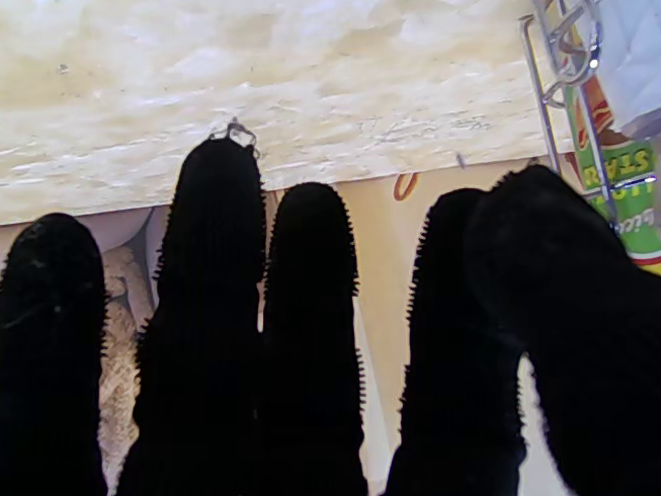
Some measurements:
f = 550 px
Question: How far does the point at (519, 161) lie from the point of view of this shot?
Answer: Roughly 0.479 meters.

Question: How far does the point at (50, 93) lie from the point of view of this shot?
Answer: Roughly 0.199 meters.

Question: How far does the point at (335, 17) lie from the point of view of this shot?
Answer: Roughly 0.184 meters.

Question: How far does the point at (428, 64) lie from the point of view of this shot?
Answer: Roughly 0.238 meters.

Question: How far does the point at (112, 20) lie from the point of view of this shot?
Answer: Roughly 0.161 meters.

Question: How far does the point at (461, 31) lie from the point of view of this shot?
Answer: Roughly 0.213 meters.

